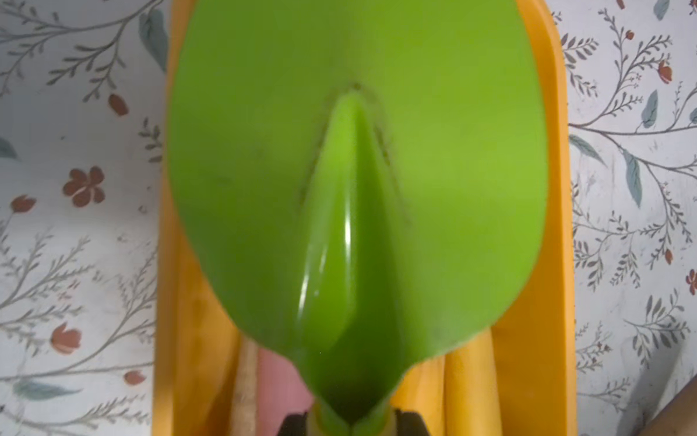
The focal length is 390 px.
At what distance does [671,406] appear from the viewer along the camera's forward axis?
0.844 feet

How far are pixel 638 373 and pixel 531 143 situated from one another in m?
0.279

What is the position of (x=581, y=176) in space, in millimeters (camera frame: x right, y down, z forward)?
(156, -26, 263)

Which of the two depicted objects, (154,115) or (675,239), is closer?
(154,115)

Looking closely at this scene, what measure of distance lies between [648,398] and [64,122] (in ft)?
1.239

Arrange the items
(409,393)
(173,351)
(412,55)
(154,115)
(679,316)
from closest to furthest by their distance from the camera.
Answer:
(412,55), (173,351), (409,393), (154,115), (679,316)

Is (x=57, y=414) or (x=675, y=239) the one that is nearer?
(x=57, y=414)

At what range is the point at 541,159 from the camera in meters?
0.075

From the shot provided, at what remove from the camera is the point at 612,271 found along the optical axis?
0.877 feet

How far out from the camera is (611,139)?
0.901 ft

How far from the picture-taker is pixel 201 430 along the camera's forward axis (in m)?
0.166

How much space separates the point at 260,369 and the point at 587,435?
224 mm

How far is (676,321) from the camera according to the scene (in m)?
0.286

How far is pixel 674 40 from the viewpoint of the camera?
303 mm

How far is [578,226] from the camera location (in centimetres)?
26.0

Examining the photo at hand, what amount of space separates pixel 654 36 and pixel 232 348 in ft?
1.177

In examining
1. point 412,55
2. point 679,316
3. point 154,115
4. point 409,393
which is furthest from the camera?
point 679,316

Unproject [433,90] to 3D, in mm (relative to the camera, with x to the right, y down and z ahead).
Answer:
(15, -20, 67)

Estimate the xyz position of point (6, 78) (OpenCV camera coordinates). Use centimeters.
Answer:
(-14.2, -5.4, 16.1)

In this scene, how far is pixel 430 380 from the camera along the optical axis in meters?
0.159

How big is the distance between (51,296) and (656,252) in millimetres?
365

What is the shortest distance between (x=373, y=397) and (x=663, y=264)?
1.008 feet

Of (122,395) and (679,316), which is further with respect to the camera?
(679,316)
